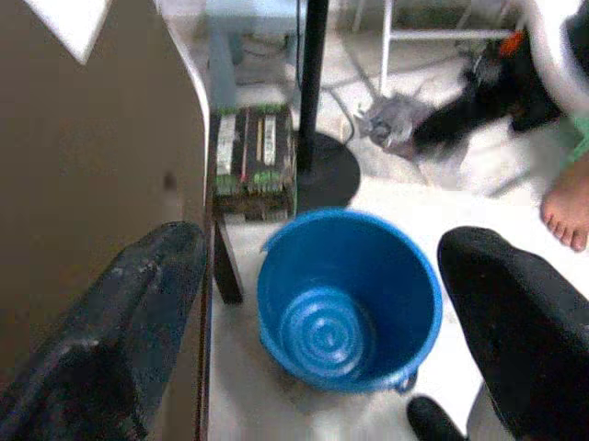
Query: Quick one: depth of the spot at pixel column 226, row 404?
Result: It's about 66.7 cm away.
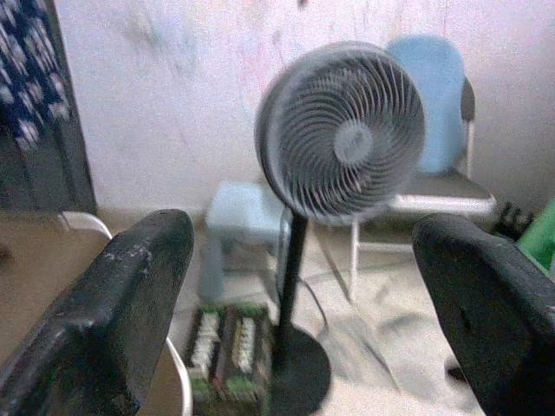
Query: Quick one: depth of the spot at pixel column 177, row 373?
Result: It's about 29.8 cm away.
